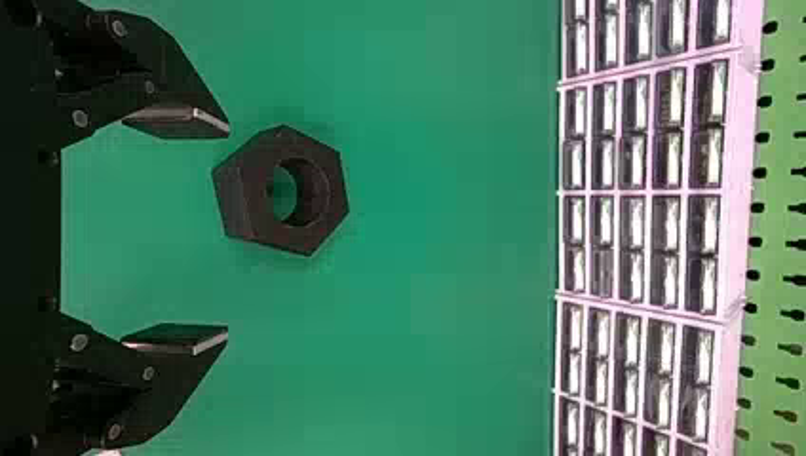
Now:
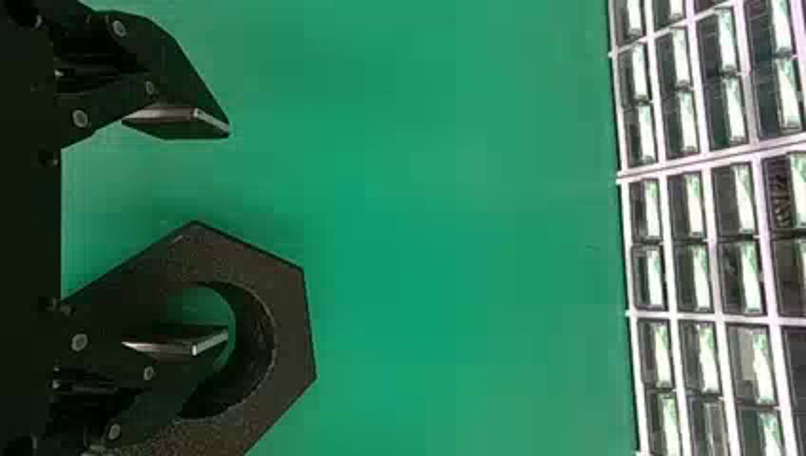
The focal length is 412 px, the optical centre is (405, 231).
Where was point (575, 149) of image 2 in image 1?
[522, 63]
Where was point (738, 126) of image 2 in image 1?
[644, 45]
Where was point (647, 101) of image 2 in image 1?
[584, 21]
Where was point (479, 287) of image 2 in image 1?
[444, 170]
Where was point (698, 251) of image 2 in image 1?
[608, 144]
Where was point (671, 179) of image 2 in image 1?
[596, 87]
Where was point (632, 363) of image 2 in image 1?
[557, 229]
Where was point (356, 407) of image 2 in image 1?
[366, 241]
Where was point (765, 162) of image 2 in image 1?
[658, 75]
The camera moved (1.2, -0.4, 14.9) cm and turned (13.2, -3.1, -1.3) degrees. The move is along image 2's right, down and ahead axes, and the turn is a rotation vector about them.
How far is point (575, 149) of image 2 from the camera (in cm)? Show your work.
In image 1: (522, 63)
Lens distortion: small
Without the rotation = (522, 63) rotated by (-13.2, 3.1, 1.3) degrees = (541, 167)
Parallax in x = 541 - 575 = -34 px
Pixels from centre = 541 - 405 = 136 px
Depth = (focal length · move right - pixels from centre · move ahead) / parallax = (412 · 1.2 - 136 · 14.9) / (-34) = (494.4 - 2026.4) / (-34) = -1532 / (-34) = 45.1 cm
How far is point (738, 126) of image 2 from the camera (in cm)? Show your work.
In image 1: (644, 45)
Lens distortion: small
Without the rotation = (644, 45) rotated by (-13.2, 3.1, 1.3) degrees = (659, 151)
Parallax in x = 659 - 738 = -79 px
Pixels from centre = 659 - 405 = 254 px
Depth = (focal length · move right - pixels from centre · move ahead) / parallax = (412 · 1.2 - 254 · 14.9) / (-79) = (494.4 - 3784.6) / (-79) = -3290.2 / (-79) = 41.6 cm
